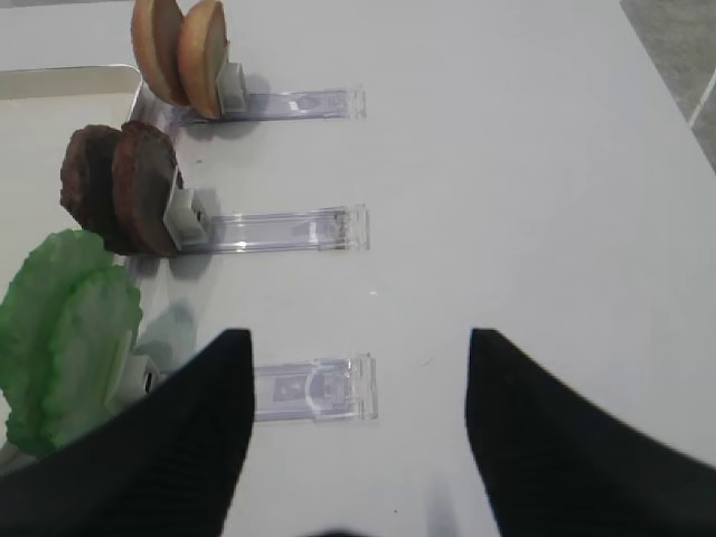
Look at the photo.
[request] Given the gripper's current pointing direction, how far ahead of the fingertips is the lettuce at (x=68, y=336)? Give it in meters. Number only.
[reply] 0.115
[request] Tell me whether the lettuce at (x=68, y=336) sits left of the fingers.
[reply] yep
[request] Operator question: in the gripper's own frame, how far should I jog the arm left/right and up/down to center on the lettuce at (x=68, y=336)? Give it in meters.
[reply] left: 0.132; down: 0.060
